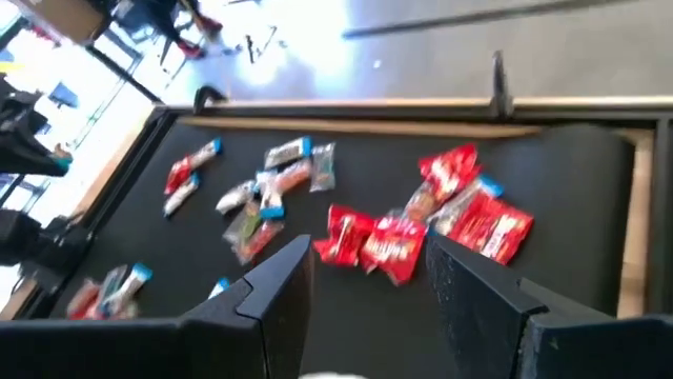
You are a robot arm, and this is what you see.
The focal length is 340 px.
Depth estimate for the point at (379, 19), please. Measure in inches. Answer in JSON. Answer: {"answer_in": 84.5}
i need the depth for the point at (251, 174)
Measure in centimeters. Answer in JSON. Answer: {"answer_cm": 57.0}
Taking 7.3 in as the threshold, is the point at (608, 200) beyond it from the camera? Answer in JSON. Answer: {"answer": true}
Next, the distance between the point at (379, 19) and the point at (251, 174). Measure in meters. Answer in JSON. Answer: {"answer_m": 1.933}
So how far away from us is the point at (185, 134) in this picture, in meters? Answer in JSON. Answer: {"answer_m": 0.730}
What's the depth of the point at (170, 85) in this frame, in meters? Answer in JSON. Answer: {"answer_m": 3.021}
